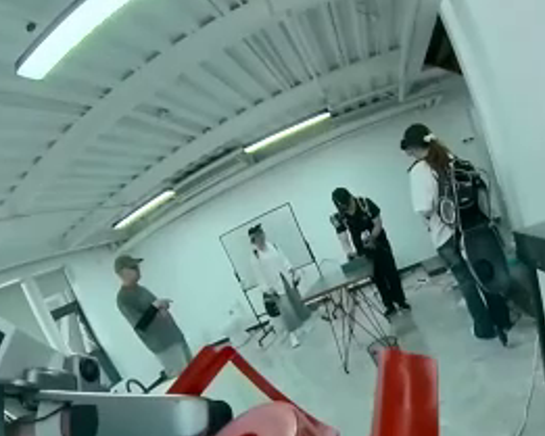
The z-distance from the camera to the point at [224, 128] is 412 cm.
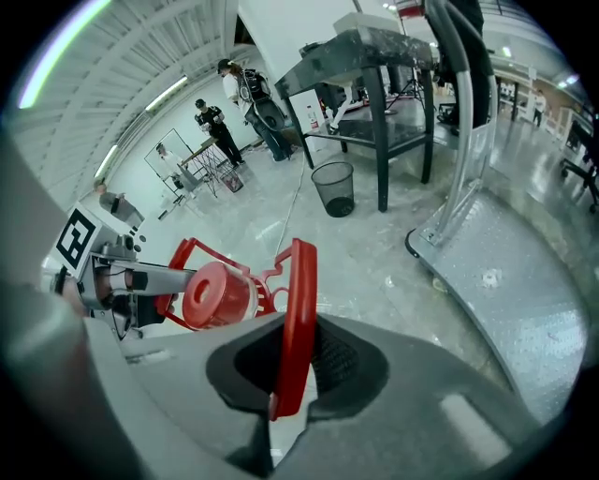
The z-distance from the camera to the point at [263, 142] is 343 cm.
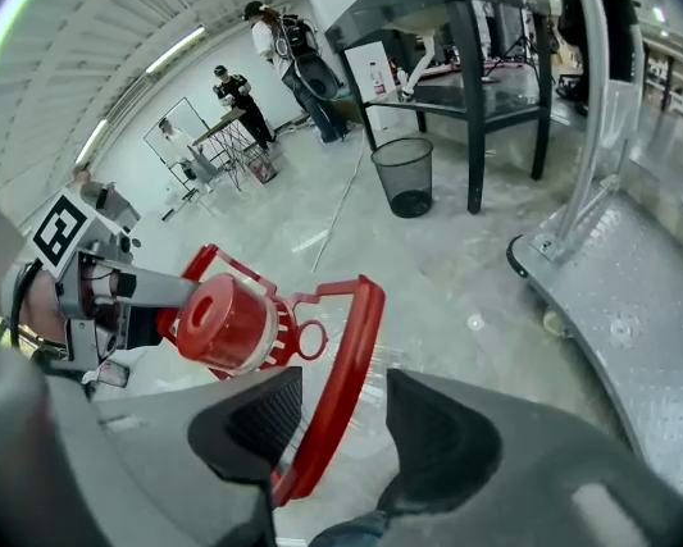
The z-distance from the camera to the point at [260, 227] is 125 cm.
